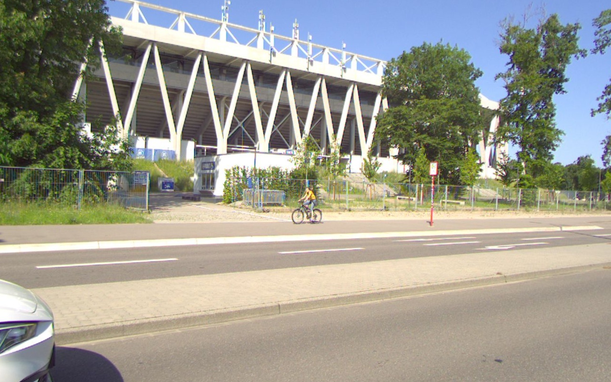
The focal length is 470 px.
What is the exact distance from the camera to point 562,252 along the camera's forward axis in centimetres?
1238

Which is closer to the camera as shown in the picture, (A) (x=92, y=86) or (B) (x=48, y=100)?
(B) (x=48, y=100)

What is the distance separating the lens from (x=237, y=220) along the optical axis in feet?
66.4

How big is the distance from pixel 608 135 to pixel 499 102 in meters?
11.8

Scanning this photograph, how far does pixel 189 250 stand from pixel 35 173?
42.5ft

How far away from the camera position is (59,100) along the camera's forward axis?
21.8 m

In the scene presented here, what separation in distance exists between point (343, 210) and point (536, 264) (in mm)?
19171

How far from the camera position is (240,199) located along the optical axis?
3353 centimetres

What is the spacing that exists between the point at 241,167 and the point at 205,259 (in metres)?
24.0

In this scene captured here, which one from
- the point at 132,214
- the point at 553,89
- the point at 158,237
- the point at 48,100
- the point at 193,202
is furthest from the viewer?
the point at 553,89

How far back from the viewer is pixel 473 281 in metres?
8.48

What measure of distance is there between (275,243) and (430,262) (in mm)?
5570

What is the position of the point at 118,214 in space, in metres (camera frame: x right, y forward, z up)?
(-7.64, 18.37, -0.95)

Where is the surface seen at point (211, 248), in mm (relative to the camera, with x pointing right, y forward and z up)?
(-2537, 12316, -1476)

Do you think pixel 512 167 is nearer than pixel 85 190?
No

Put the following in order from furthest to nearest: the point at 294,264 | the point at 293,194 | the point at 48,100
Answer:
the point at 293,194, the point at 48,100, the point at 294,264

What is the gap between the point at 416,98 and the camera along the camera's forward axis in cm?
5565

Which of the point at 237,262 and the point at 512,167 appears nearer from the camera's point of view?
the point at 237,262

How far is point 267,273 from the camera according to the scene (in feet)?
25.7

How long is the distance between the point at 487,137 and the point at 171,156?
132ft

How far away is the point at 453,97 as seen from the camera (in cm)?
5577

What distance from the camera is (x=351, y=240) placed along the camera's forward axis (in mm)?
15844

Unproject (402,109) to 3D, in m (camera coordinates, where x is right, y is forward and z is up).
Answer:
(11.07, 55.72, 8.99)
